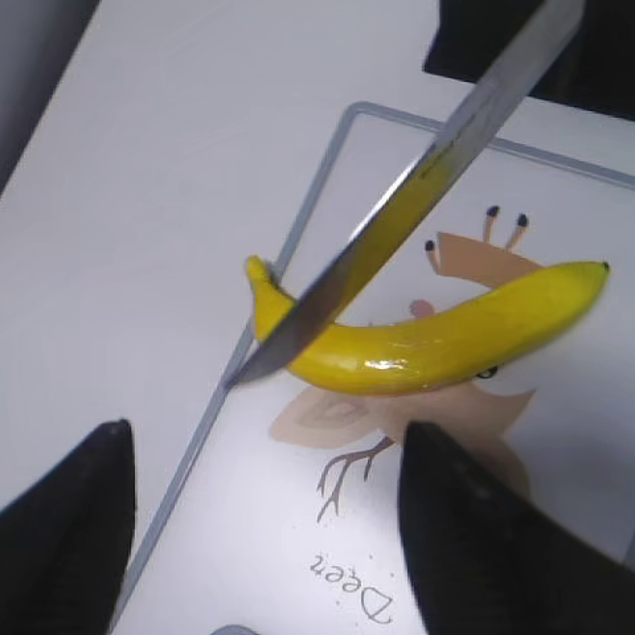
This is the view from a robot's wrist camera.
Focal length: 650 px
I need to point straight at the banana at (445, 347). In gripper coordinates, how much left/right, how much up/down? right 8.9 cm, down 6.0 cm
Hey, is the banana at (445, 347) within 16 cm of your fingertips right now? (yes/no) no
